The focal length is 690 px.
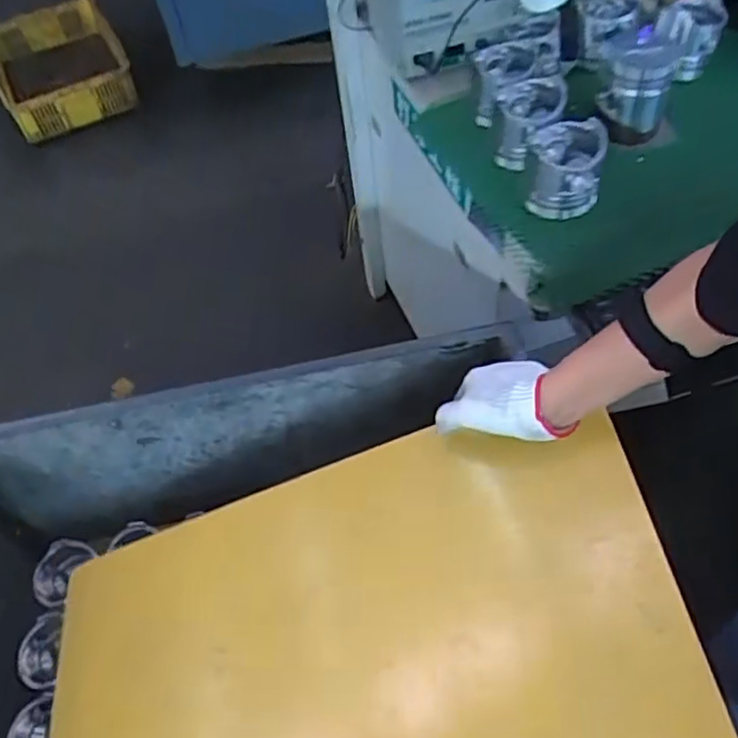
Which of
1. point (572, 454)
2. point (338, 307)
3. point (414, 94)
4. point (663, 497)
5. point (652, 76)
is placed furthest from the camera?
point (338, 307)

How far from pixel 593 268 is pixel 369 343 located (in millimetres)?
1166

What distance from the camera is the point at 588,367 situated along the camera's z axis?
0.565 metres

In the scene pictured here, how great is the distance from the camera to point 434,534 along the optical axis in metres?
0.648

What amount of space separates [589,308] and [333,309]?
1058mm

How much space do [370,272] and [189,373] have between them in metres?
0.663

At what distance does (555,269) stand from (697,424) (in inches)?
10.50

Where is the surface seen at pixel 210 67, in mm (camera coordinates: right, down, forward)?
(-554, -1053, 2404)

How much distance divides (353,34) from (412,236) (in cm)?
43.3

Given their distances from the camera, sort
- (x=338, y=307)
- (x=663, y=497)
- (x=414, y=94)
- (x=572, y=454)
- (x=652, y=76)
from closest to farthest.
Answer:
(x=572, y=454) → (x=663, y=497) → (x=652, y=76) → (x=414, y=94) → (x=338, y=307)

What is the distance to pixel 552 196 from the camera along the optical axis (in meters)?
0.814

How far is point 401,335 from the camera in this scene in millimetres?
1955

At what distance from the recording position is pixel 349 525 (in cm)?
67.1

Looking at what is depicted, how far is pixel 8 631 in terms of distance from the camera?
3.237 feet

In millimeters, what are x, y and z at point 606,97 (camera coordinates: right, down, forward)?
(301, -345, 871)

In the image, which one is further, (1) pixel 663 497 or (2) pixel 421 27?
(2) pixel 421 27

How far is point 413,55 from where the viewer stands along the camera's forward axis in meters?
1.003

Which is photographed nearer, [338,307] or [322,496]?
[322,496]

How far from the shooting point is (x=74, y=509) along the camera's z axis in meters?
0.973

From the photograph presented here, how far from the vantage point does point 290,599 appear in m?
0.676

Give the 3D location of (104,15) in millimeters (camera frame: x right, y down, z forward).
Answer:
(-948, -1265, 2461)

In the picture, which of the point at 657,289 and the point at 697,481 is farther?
the point at 697,481

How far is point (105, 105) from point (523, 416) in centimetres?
218.4
